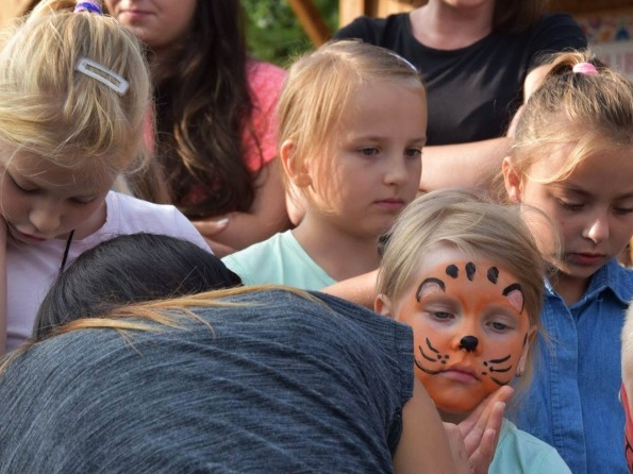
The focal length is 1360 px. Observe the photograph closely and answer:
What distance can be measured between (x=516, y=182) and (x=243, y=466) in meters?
1.35

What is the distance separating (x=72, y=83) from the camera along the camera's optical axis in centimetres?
248

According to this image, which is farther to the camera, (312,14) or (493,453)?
(312,14)

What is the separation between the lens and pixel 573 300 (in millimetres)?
2787

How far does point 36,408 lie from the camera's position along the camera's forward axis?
1.76m

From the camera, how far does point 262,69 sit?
11.4ft

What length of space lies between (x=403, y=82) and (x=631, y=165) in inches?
20.0

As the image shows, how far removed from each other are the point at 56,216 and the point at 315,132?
2.00 feet

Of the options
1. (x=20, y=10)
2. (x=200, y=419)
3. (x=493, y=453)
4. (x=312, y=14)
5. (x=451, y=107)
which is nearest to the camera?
(x=200, y=419)

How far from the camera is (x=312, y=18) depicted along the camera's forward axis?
32.4 ft

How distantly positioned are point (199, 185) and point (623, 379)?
140cm

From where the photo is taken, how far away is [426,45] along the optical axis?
3.32 m

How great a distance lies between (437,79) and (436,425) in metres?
1.47

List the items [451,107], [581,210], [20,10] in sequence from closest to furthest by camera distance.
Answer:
[581,210] → [451,107] → [20,10]

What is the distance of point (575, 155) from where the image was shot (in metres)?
2.70

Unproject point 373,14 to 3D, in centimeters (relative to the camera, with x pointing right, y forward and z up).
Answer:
(40, 952, 157)

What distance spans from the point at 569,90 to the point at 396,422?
1194 mm

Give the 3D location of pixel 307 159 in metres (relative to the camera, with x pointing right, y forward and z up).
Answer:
(-0.02, 2.89, 0.16)

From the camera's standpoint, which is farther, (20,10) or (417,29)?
(20,10)

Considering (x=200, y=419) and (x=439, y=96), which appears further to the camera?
(x=439, y=96)

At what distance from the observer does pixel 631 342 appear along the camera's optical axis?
2.09m

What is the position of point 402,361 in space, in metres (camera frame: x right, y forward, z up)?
(0.12, 1.90, -0.18)

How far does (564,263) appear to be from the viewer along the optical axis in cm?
271
